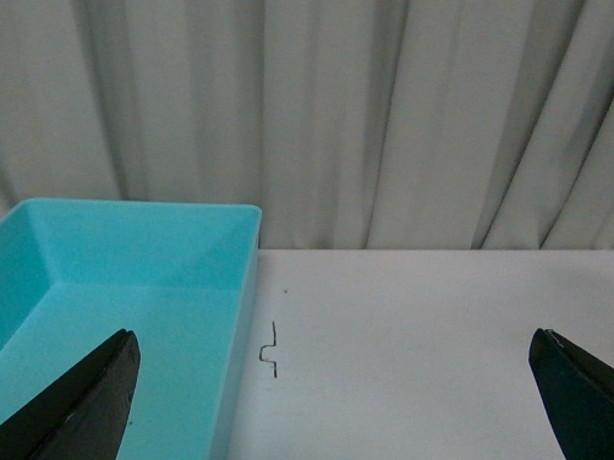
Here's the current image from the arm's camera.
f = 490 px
Prompt: Depth reading at pixel [248, 65]? Report lengths in mm. Format: JSON
Response: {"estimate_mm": 474}

Prompt: Depth reading at pixel [176, 399]? Report lengths in mm. Format: JSON
Response: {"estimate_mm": 398}

Prompt: Depth reading at pixel [201, 345]? Report lengths in mm. Format: JSON
Response: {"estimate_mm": 451}

Prompt: Depth reading at pixel [503, 180]? Report lengths in mm. Format: JSON
Response: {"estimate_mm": 566}

Prompt: Depth reading at pixel [516, 311]? Report lengths in mm. Format: JSON
Response: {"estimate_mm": 519}

Prompt: Depth reading at pixel [437, 129]? Report lengths in mm. Format: JSON
Response: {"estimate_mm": 503}

Prompt: Estimate depth: pixel [32, 252]. Report lengths in mm. Format: JSON
Response: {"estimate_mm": 482}

Prompt: What distance separates pixel [201, 345] from pixel [176, 399]? Report lengths in mm. Format: JSON
Response: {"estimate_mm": 63}

